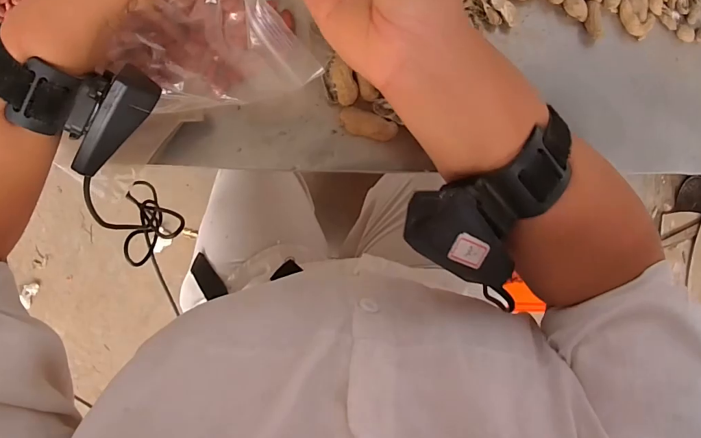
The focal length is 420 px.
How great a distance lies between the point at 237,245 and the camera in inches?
20.85

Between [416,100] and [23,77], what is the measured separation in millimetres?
197

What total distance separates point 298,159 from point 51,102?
166 mm

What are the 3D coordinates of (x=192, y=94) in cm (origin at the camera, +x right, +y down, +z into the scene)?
(-10.8, -8.4, 26.4)

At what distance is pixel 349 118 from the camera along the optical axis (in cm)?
27.7

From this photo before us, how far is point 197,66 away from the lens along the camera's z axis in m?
0.27

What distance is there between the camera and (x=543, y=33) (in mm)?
290

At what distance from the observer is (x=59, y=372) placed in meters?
0.20

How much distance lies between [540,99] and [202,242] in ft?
1.55

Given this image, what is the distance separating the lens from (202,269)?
53.2cm

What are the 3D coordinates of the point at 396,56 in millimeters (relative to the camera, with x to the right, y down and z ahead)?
(23, -75, 186)

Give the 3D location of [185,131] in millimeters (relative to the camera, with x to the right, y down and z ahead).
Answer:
(-119, -62, 283)

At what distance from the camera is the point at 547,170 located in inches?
7.55

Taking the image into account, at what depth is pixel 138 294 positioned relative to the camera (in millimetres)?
1083

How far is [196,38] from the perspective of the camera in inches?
10.58
